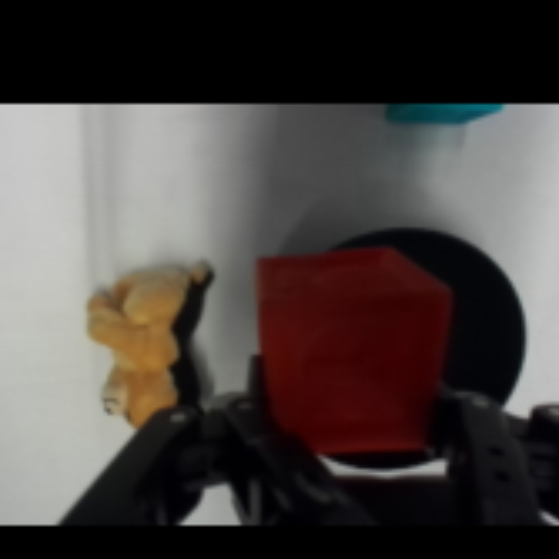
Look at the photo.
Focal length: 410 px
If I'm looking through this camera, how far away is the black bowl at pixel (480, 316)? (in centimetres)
29.9 centimetres
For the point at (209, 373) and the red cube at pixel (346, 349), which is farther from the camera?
the point at (209, 373)
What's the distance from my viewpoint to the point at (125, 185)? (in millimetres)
308 millimetres
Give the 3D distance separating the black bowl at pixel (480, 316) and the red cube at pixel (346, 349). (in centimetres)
22.2 centimetres
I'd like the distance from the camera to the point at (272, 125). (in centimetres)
30.5 centimetres
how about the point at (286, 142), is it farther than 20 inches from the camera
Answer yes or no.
no
